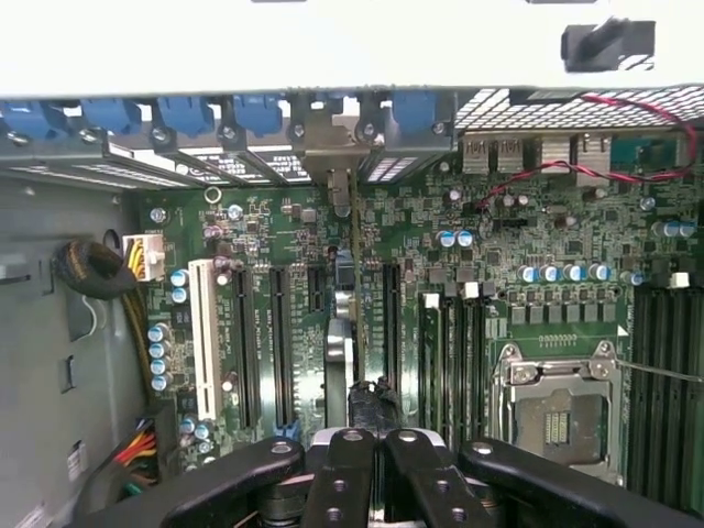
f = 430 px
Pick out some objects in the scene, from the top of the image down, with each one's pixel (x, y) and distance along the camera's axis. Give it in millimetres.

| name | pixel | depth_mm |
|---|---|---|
| blue plastic clip | [414, 112] | 116 |
| blue plastic clip | [261, 114] | 115 |
| blue plastic clip | [193, 117] | 114 |
| blue plastic clip | [120, 117] | 114 |
| blue plastic clip | [36, 120] | 112 |
| white power connector | [152, 259] | 217 |
| black cable bundle | [89, 268] | 177 |
| black expansion slot | [316, 274] | 235 |
| white PCI slot | [201, 277] | 226 |
| black memory slot | [279, 278] | 235 |
| black memory slot | [392, 292] | 238 |
| green motherboard | [521, 319] | 241 |
| black memory slot | [476, 321] | 241 |
| black expansion slot | [243, 323] | 239 |
| black memory slot | [659, 323] | 244 |
| black expansion slot | [668, 330] | 246 |
| black memory slot | [675, 354] | 247 |
| black memory slot | [462, 386] | 246 |
| blue plastic clip | [293, 431] | 242 |
| black memory slot | [638, 437] | 252 |

